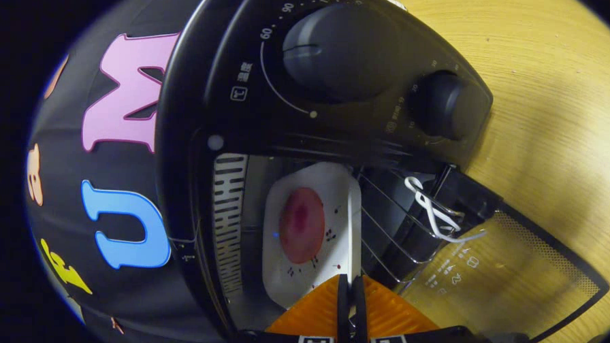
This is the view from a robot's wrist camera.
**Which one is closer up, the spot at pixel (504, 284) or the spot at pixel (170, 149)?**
The spot at pixel (170, 149)

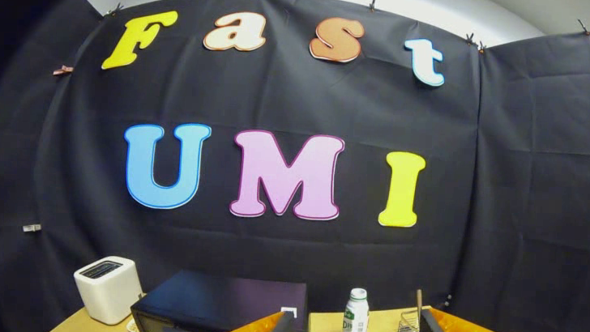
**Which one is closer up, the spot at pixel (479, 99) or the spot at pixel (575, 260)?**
The spot at pixel (575, 260)

